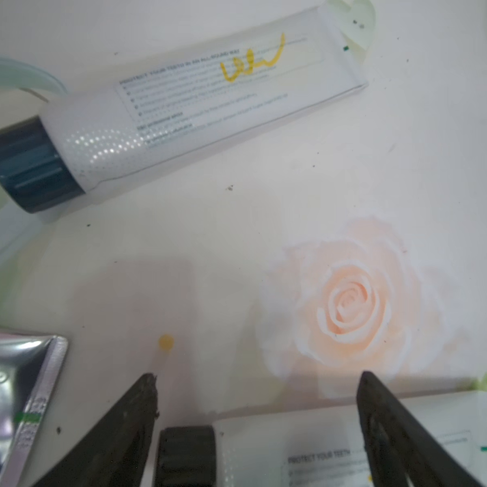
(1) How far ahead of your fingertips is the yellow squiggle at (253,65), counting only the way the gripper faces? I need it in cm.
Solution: ~7.7 cm
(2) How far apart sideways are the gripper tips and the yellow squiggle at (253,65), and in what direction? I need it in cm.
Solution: left by 0.4 cm
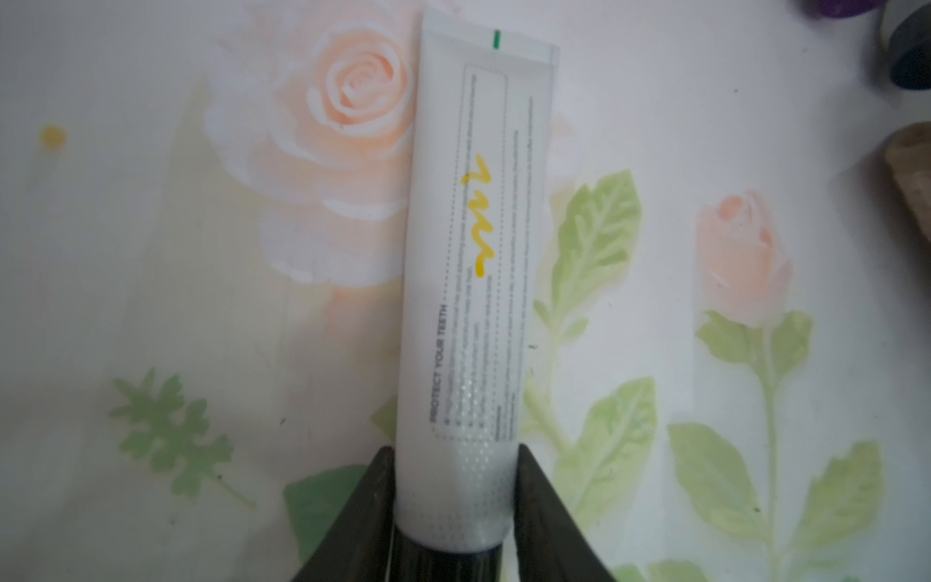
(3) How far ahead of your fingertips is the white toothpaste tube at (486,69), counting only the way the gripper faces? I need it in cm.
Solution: ~6.2 cm
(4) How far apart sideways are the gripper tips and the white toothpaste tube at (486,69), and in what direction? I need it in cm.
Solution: right by 0.9 cm
